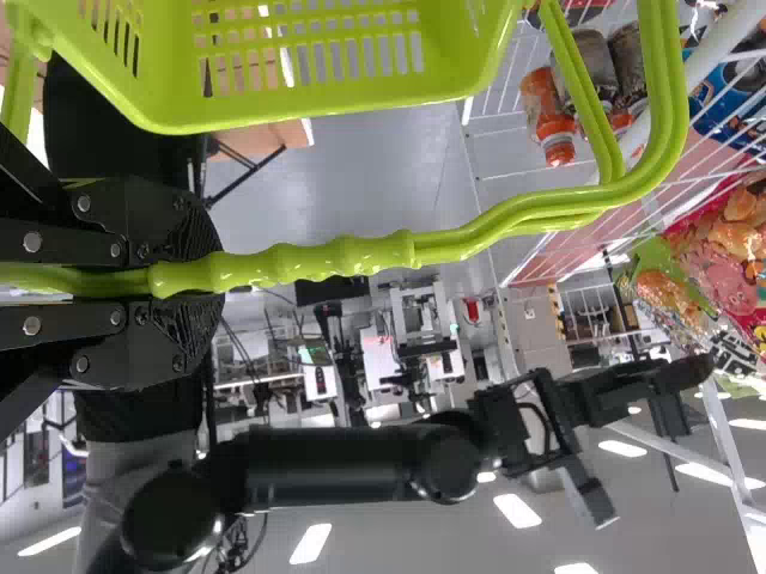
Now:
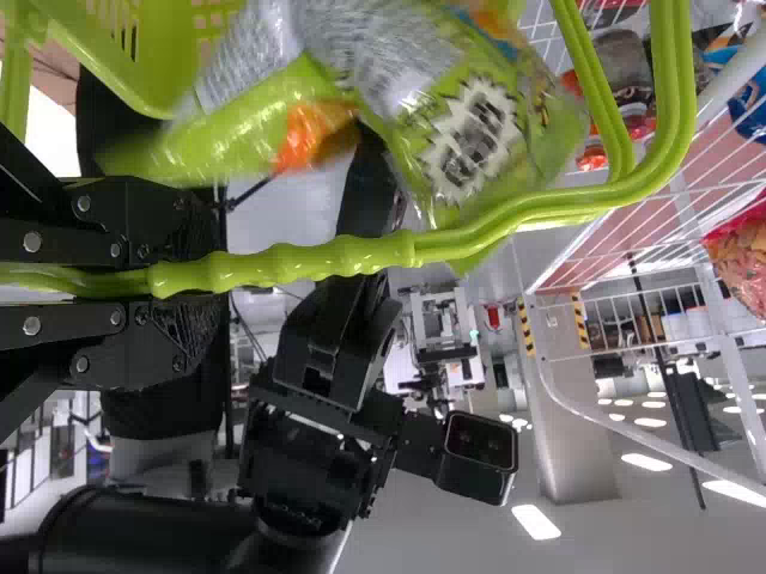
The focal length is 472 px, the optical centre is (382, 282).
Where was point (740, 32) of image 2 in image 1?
[696, 35]
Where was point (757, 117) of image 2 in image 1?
[711, 115]
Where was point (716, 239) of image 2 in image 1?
[676, 232]
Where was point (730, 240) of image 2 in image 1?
[689, 233]
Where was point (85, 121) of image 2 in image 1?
[56, 121]
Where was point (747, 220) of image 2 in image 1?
[704, 213]
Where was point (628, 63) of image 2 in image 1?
[594, 63]
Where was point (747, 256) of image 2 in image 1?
[704, 248]
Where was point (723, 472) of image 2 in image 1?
[693, 456]
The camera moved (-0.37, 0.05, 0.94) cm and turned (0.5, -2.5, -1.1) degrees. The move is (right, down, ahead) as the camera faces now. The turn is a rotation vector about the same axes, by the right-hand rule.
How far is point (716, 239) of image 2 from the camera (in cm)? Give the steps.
Same point in image 1: (676, 232)
Lens distortion: small
With the camera's turn undone = (676, 232) rotated by (-0.5, 2.5, 1.1) degrees = (706, 241)
Parallax in x = 706 − 716 = -10 px
Pixels from centre = 706 − 382 = 324 px
Depth = (focal length × move right − pixels from centre × move ahead) / parallax = (472 × (-0.37) − 324 × 0.94) / (-10) = (-174.64 − 304.56) / (-10) = -479.2 / (-10) = 47.9 cm
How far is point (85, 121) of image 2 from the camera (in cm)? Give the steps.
Same point in image 1: (56, 121)
Lens distortion: small
With the camera's turn undone = (56, 121) rotated by (-0.5, 2.5, 1.1) degrees = (89, 124)
Parallax in x = 89 − 85 = 4 px, too small to triangulate
Depth ≈ 113.3 cm
